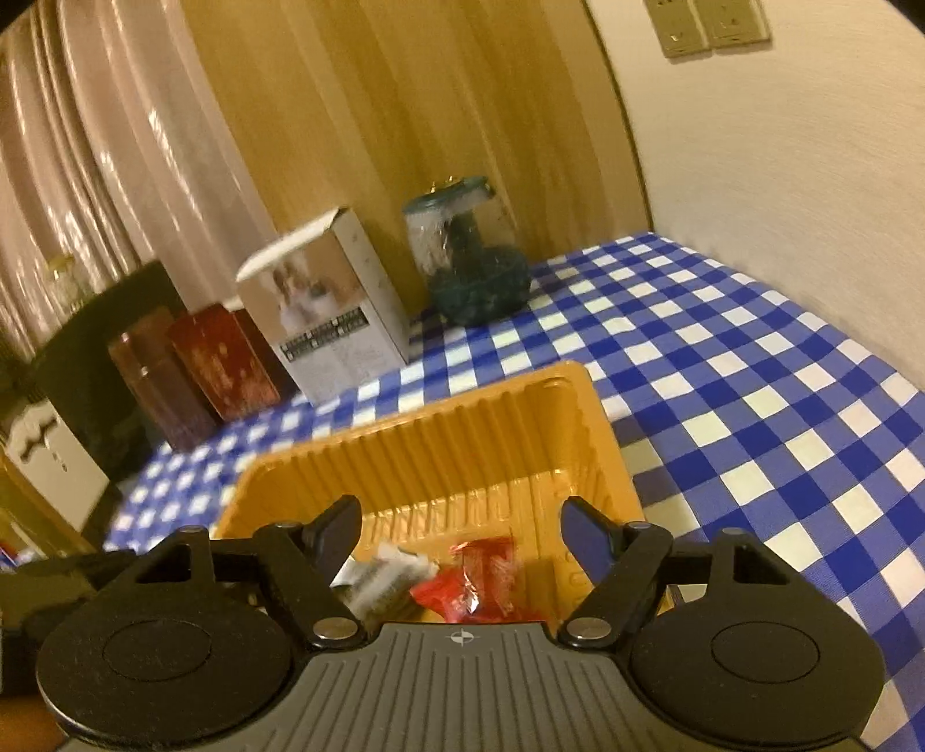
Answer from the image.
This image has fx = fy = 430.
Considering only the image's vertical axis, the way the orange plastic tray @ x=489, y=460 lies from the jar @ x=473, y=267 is down.
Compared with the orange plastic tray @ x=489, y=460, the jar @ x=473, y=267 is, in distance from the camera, farther.
